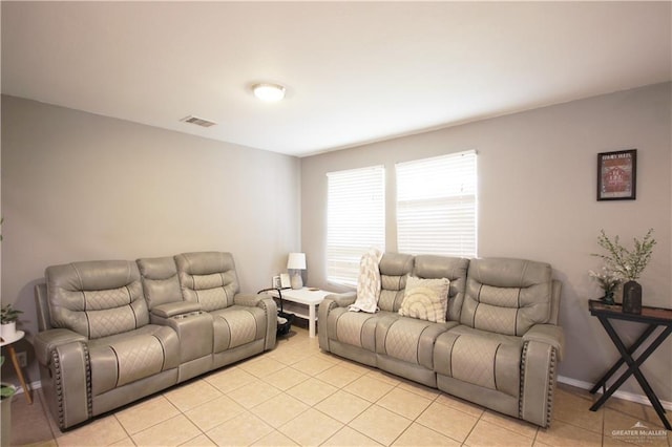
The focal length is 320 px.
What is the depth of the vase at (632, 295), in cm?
235.0
